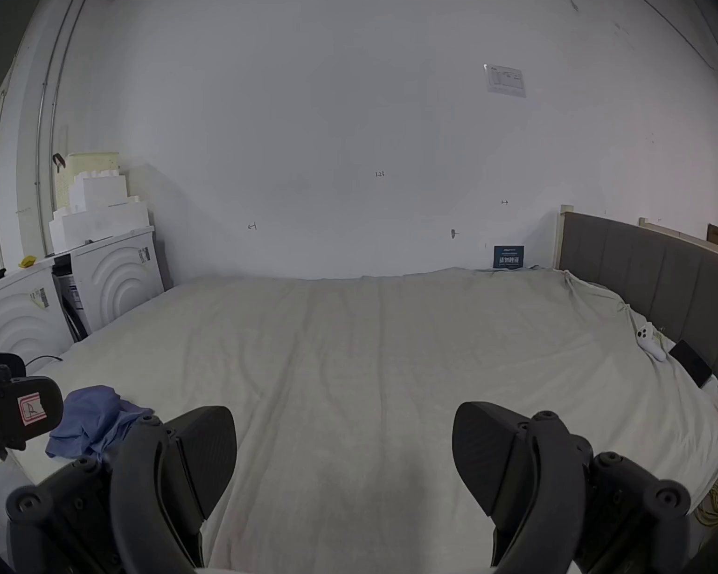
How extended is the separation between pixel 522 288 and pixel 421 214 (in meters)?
0.56

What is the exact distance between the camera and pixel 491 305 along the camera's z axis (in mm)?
805

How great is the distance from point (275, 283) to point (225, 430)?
1108 mm

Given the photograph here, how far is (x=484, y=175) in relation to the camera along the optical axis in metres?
1.11

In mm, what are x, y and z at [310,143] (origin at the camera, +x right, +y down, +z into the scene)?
(-221, -672, 1111)

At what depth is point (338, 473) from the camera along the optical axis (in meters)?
0.33

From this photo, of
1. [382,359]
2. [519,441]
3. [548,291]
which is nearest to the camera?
[519,441]

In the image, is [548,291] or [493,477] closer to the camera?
[493,477]

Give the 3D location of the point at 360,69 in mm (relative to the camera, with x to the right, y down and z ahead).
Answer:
(21, -1021, 976)

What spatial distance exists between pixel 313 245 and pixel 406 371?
34.49 inches

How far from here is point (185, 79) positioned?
97.5 centimetres

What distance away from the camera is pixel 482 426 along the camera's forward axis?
86 millimetres

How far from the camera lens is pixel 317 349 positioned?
639 mm

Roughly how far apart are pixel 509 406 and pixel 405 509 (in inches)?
10.79

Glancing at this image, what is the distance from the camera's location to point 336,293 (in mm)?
1015

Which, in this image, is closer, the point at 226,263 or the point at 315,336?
the point at 315,336

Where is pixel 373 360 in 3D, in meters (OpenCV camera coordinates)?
(0.035, 0.168, 0.591)

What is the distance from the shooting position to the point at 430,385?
19.63 inches

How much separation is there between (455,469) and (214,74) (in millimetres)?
1807

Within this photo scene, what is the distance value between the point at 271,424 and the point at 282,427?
0.02m

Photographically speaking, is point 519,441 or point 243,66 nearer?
point 519,441

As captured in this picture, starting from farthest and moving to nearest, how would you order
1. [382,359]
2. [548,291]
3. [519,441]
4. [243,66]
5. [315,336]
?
1. [243,66]
2. [548,291]
3. [315,336]
4. [382,359]
5. [519,441]

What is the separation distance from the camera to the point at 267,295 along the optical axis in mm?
1008
